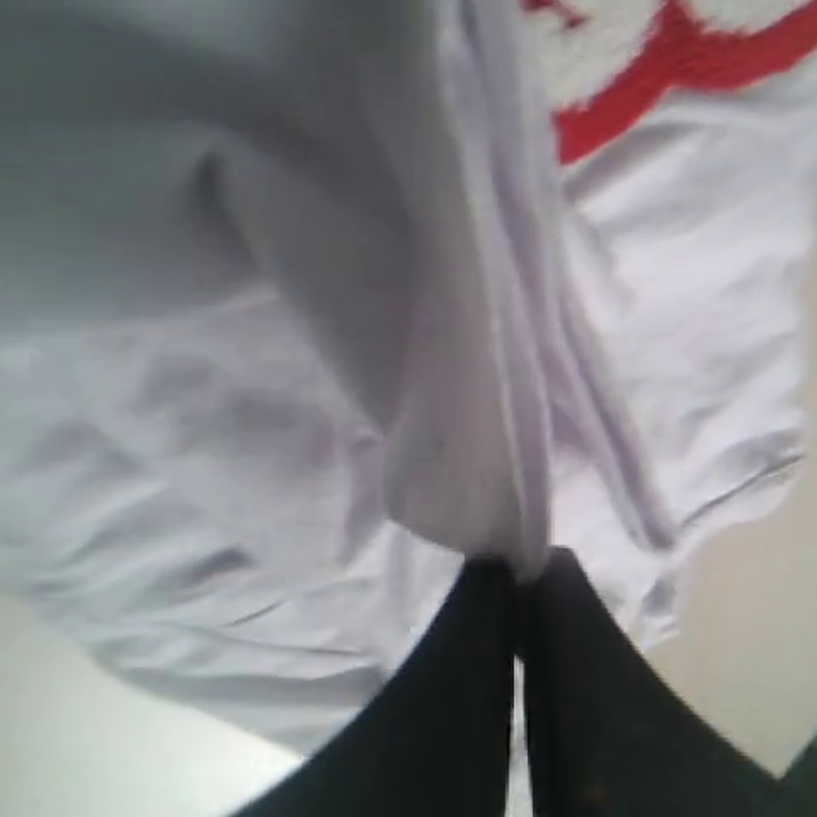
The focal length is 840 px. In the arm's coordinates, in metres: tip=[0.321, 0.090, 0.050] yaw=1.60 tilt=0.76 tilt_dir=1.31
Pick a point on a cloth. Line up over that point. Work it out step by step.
Cloth: at (312, 331)
Where the gripper would land: (288, 405)
Gap right in the image ≈ 0.003 m
Gap up in the image ≈ 0.017 m
Image right, in the arm's axes = (cos(yaw), sin(yaw)) = (cos(1.60), sin(1.60)) = (-0.029, 1.000)
Image up, in the arm's axes = (-sin(yaw), cos(yaw)) = (-1.000, -0.029)
Move = gap right × image right + gap up × image up = 0.003 × (-0.029, 1.000) + 0.017 × (-1.000, -0.029) = (-0.017, 0.003) m
Target = tip + move = (0.321, 0.090) + (-0.017, 0.003) = (0.304, 0.093) m
Distance to move = √((-0.017)² + 0.003²) = 0.017 m
Lined up already (within 0.02 m)? 0.017 < 0.02, so yes
